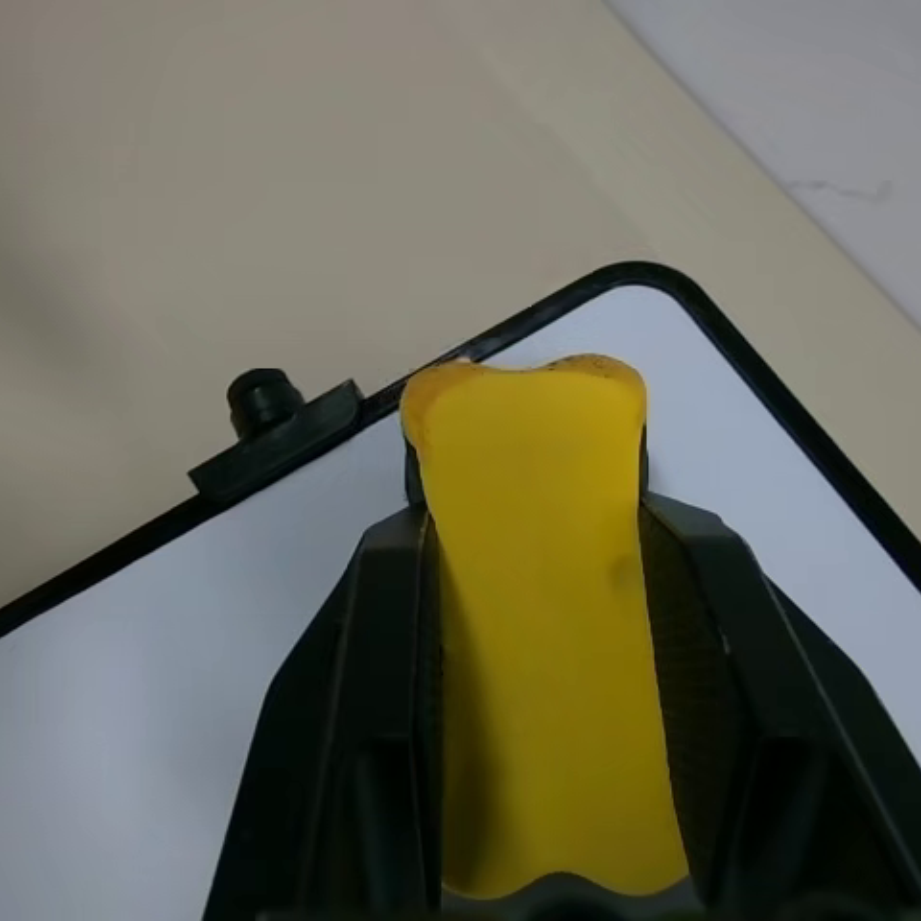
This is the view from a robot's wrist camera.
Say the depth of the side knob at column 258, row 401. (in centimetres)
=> It's 13.2 cm away.
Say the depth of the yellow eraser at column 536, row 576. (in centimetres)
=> It's 9.4 cm away.
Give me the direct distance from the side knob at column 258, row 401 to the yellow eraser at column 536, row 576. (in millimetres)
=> 63 mm
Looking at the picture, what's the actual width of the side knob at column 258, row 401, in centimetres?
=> Somewhere near 1.2 cm.
